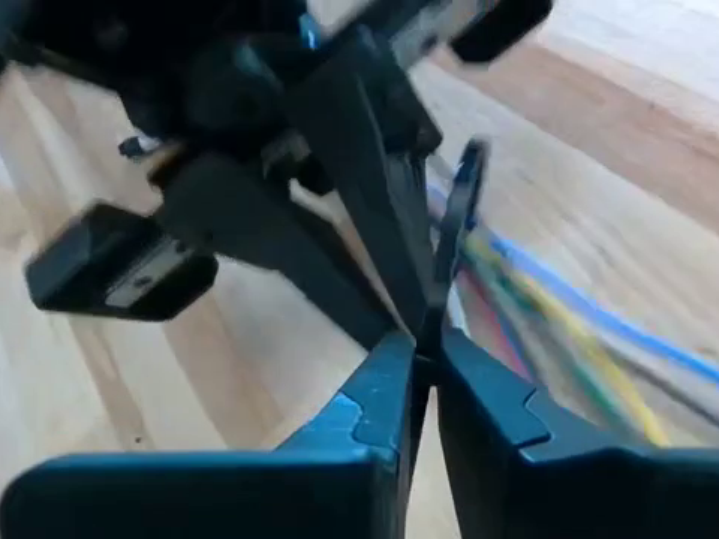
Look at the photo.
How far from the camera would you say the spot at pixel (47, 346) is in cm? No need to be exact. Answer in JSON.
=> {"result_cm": 27}
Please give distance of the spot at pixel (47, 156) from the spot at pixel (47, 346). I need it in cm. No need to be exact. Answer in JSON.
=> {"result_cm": 15}
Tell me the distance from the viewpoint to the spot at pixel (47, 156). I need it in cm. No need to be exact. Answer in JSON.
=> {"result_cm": 35}
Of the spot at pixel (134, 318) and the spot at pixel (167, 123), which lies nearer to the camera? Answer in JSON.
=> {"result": "spot at pixel (167, 123)"}
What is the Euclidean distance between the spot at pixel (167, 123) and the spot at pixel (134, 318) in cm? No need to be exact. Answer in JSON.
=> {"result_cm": 8}
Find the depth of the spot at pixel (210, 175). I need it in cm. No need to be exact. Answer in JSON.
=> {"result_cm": 12}
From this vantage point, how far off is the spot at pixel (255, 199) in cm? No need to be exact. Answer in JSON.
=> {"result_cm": 13}
